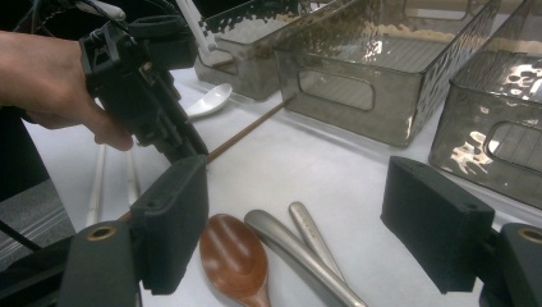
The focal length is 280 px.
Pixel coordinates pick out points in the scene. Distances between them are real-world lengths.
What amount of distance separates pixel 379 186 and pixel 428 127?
0.09 m

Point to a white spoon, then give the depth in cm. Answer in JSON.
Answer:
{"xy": [206, 100], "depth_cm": 36.2}

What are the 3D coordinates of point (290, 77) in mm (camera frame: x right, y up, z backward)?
(21, 78, -287)

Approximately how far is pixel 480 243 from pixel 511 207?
0.17 metres

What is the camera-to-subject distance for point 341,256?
19.1 cm

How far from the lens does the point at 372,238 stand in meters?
0.20

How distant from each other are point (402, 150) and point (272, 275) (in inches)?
6.39

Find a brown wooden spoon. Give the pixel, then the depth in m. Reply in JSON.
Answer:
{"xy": [235, 255], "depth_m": 0.182}

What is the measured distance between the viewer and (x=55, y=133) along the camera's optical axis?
0.38 m

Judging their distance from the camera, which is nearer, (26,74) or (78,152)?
(26,74)

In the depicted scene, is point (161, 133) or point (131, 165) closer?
point (161, 133)

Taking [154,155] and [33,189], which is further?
[33,189]

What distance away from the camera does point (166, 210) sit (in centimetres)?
6.6

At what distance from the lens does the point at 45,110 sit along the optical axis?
0.644 feet

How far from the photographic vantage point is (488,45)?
23.2cm

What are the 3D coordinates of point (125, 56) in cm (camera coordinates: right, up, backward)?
(-9.7, 6.5, -18.6)

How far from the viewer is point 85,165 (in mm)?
316

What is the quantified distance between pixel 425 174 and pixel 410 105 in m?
0.16

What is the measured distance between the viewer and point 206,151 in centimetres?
28.9
